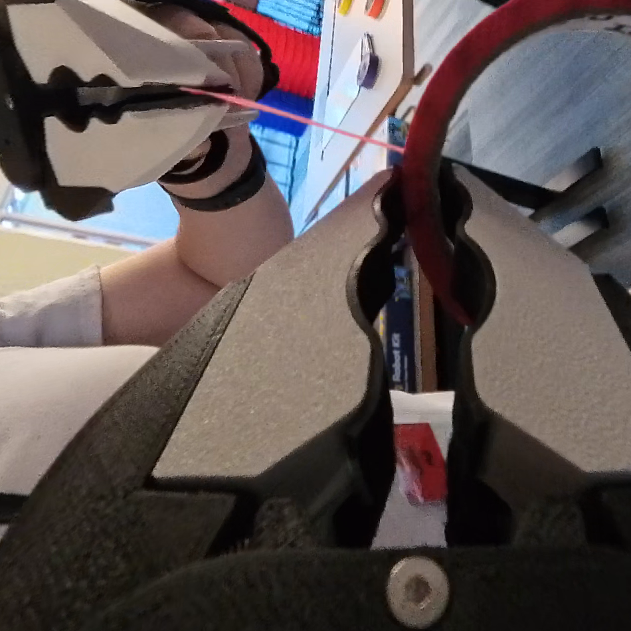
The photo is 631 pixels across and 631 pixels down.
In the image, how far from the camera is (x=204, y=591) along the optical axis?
0.193 feet

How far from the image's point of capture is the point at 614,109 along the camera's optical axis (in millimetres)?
1434

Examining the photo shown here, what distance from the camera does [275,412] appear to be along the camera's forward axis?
0.078 metres

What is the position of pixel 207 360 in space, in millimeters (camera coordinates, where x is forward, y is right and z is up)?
(87, -15, -6)

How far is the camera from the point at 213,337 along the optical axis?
9.1cm

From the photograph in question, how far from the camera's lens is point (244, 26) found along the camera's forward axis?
0.762 ft

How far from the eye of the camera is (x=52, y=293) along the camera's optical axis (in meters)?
0.450

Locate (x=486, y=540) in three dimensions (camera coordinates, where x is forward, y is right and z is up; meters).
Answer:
(0.269, 0.086, -0.107)

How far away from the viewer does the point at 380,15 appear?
1404 millimetres

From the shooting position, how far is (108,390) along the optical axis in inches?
13.71

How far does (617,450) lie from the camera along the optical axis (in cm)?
6.4

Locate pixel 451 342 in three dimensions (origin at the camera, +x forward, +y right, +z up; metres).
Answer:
(1.056, 0.278, -0.051)
